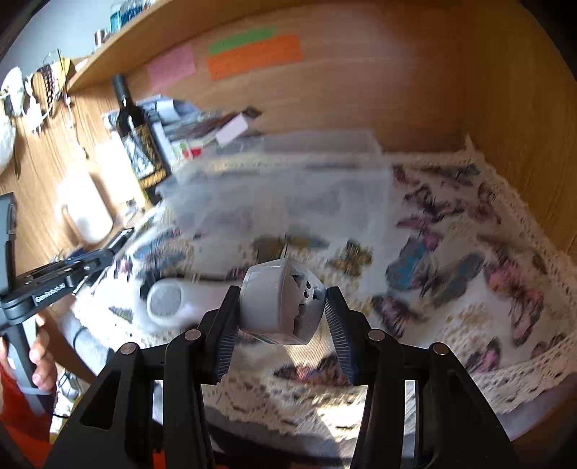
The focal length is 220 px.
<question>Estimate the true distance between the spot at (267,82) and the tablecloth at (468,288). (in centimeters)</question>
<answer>46.9 cm</answer>
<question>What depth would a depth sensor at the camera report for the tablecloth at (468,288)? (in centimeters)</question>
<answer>12.0 cm</answer>
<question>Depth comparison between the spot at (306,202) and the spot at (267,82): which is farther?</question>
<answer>The spot at (267,82)</answer>
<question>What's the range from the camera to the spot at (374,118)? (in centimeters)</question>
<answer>37.0 cm</answer>
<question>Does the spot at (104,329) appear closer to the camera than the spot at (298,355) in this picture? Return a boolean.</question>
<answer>False</answer>
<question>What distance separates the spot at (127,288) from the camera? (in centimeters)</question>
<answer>21.6 cm</answer>
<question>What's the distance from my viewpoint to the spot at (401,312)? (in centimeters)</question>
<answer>14.4 cm</answer>
